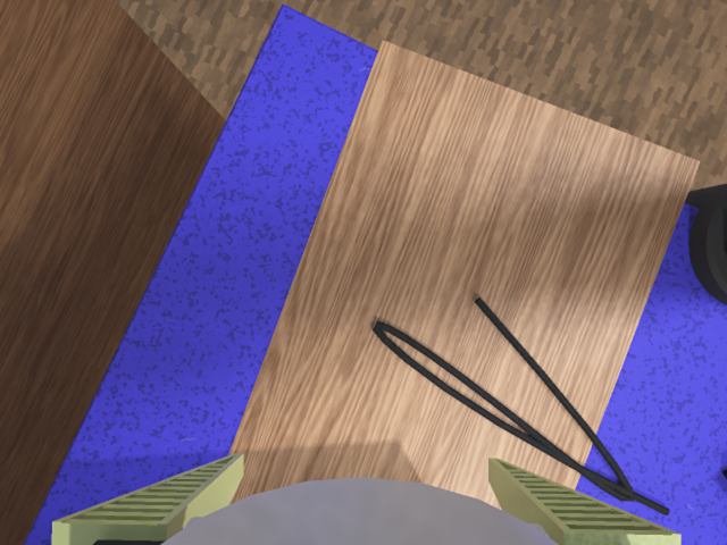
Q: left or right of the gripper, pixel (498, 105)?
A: I'm going with right.
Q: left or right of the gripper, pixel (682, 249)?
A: I'm going with right.
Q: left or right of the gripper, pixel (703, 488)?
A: I'm going with right.
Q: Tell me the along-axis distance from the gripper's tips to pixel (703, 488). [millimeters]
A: Approximately 205 mm.
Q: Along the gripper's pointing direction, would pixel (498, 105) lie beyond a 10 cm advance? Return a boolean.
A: True
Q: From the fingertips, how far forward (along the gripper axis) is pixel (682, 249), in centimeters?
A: 19.9 cm along the approach axis.
